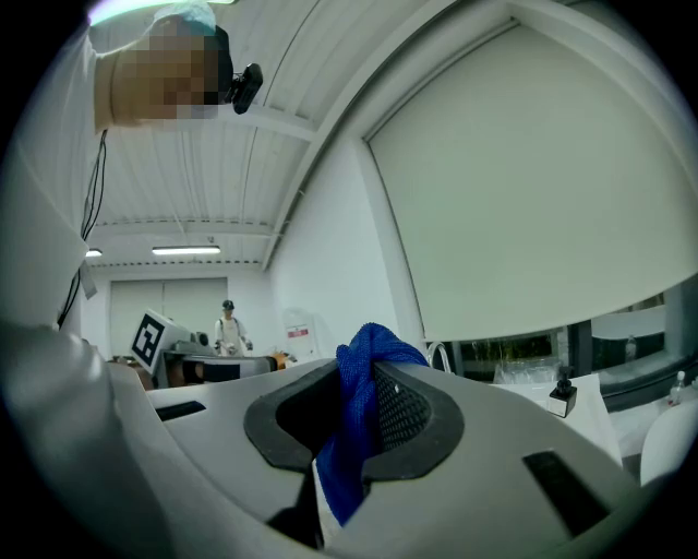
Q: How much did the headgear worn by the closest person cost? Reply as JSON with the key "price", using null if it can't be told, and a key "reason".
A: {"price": null, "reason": "The photo can't show what the headgear cost."}
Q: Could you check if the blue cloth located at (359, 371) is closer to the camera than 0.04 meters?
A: No
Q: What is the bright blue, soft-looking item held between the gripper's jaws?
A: It is a piece of blue cloth.
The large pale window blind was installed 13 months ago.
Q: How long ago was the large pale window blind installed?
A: 13 months ago
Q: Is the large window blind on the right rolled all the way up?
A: No, it is pulled most of the way down.
